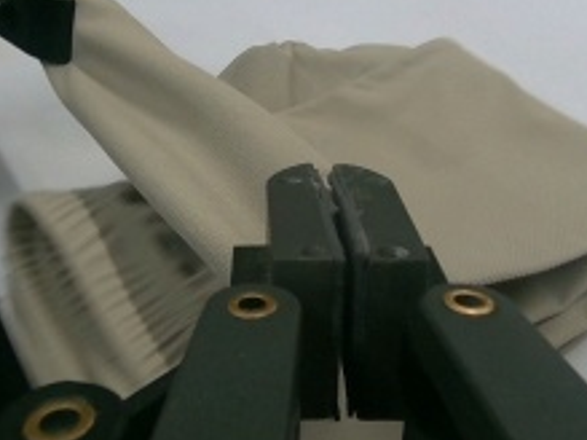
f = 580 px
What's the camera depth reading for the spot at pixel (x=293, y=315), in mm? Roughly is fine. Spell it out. seventy-one millimetres
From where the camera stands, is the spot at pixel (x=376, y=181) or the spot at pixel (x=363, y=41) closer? the spot at pixel (x=376, y=181)
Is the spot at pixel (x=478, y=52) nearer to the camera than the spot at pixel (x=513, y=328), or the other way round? the spot at pixel (x=513, y=328)
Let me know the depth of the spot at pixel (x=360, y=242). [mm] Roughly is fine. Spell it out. eighty-six millimetres
